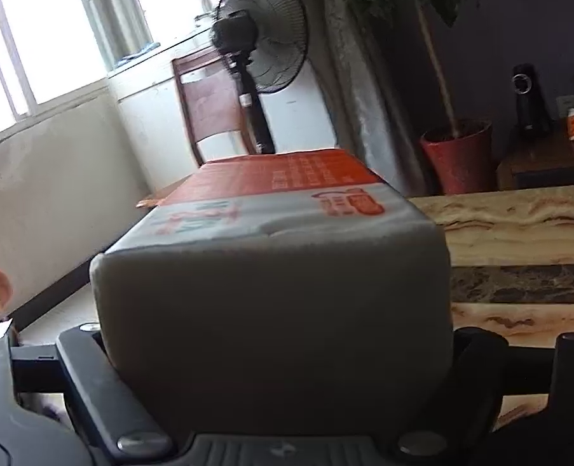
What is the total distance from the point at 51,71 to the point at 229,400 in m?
2.884

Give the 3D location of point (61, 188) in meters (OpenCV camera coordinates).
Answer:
(-1.268, -0.233, 2.458)

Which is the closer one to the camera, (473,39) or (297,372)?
(297,372)

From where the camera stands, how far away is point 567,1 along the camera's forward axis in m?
1.337

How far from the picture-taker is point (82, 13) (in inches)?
101.17

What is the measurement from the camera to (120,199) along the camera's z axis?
275.8 centimetres

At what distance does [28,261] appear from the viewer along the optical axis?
2.291 metres

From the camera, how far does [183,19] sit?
2.440 m

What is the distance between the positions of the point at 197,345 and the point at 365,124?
5.464ft

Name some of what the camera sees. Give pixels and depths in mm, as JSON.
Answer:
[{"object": "marble table", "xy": [526, 224], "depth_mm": 803}, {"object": "orange-and-white tissue pack", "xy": [278, 281], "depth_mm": 77}, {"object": "standing fan", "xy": [257, 39], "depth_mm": 1457}]

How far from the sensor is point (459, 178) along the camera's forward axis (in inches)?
59.13

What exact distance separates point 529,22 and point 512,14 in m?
0.072

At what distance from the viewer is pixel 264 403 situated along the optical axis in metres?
0.081

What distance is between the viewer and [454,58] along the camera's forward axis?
1.682m

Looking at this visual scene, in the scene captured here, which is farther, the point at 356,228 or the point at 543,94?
the point at 543,94

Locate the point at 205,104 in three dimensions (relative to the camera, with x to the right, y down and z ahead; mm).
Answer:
(-369, -577, 2073)

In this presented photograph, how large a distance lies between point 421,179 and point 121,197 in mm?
1835

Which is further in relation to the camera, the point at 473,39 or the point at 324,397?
the point at 473,39
